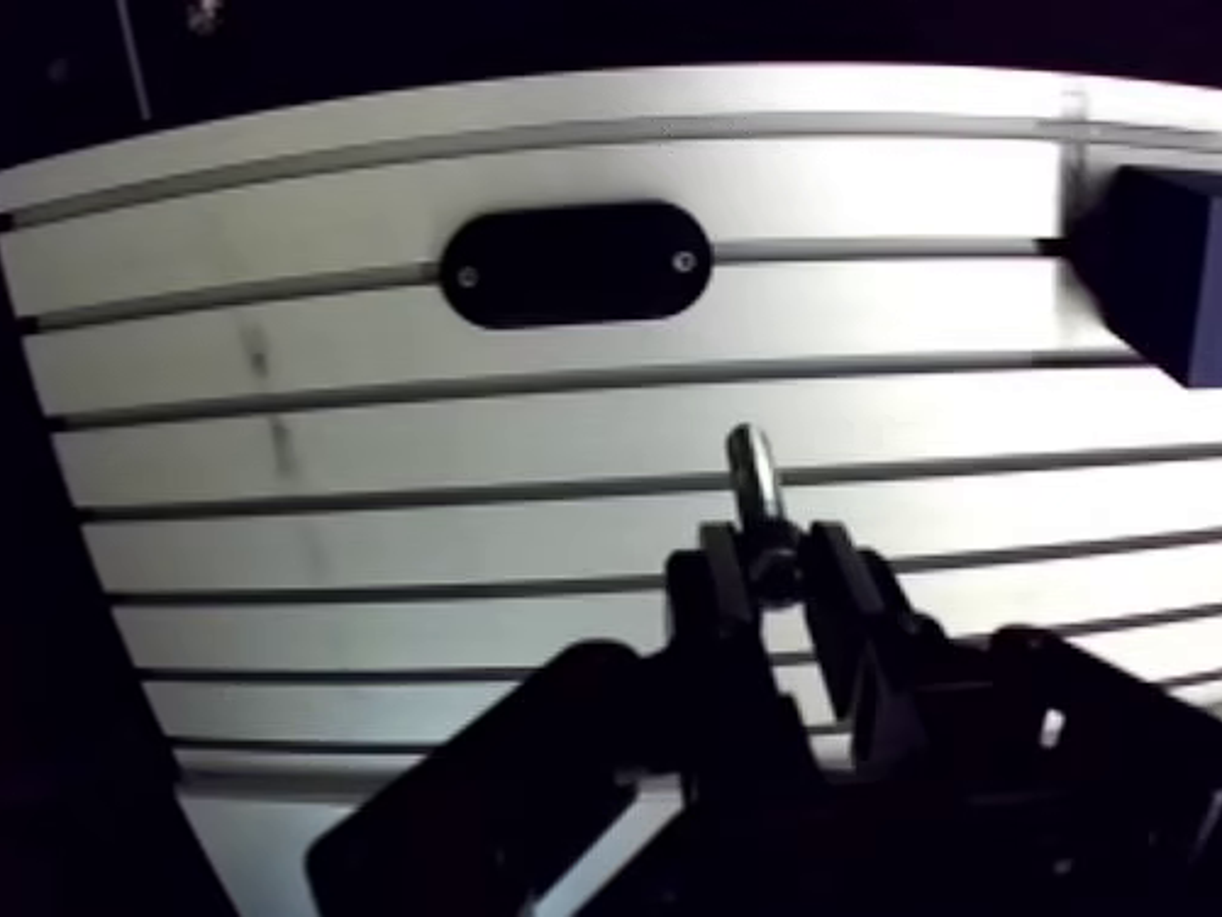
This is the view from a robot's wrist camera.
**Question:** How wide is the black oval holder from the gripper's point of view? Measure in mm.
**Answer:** 45 millimeters.

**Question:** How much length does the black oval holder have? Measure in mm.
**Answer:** 105 millimeters.

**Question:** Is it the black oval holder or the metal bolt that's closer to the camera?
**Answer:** The metal bolt.

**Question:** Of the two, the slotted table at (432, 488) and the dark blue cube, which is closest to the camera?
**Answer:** The dark blue cube.

